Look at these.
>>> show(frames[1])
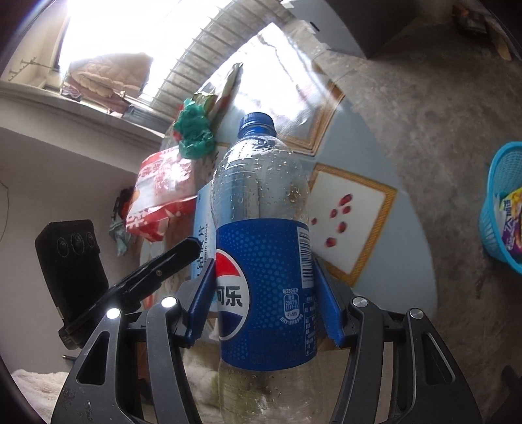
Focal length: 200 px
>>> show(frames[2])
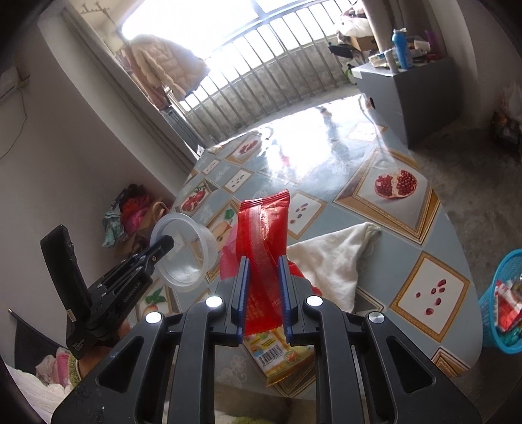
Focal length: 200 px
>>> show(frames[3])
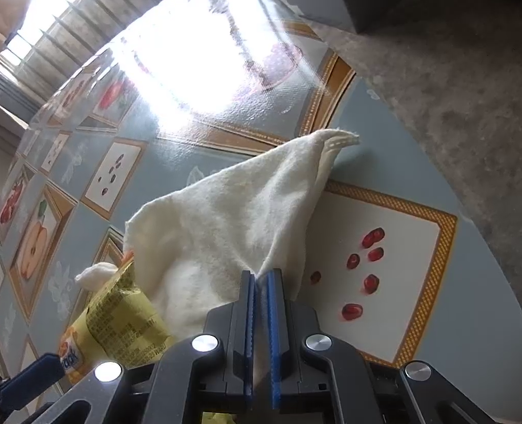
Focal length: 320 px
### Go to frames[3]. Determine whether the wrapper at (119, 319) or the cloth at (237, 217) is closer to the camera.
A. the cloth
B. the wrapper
B

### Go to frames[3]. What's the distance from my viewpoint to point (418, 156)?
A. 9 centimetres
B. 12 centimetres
B

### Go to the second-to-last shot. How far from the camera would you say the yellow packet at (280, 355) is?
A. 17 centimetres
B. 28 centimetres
A

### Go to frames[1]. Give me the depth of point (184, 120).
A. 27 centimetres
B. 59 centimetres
A

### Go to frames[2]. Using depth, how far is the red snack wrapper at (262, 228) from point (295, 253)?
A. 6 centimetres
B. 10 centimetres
B

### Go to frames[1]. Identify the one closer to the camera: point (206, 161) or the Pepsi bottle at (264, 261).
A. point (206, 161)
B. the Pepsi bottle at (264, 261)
B

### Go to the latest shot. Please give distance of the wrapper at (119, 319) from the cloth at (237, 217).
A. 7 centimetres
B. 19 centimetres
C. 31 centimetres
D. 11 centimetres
A

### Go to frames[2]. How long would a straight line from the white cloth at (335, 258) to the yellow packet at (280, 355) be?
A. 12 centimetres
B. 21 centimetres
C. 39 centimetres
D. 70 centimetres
A

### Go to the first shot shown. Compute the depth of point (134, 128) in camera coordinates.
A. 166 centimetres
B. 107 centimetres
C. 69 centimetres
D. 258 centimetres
B

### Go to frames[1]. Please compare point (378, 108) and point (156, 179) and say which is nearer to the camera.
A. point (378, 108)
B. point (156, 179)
B

